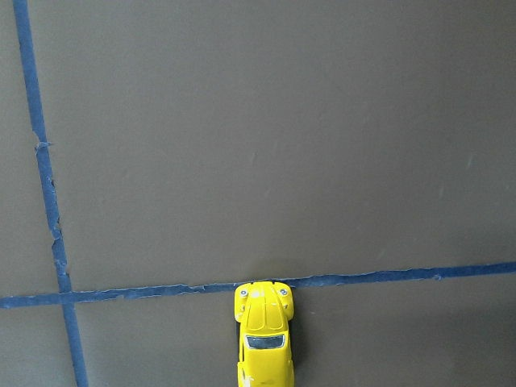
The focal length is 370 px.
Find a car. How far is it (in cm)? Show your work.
Location: (264, 302)
Edge pixels: (237, 334), (289, 334)
Size in the image = 289 - 237 = 52 px
True size ≈ 4.2 cm
Distance from the camera = focal length × true size / size in the image = 370 × 4.2 / 52 = 29.9 cm
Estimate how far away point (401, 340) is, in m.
0.324
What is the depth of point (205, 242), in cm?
30.7
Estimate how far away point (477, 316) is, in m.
0.322
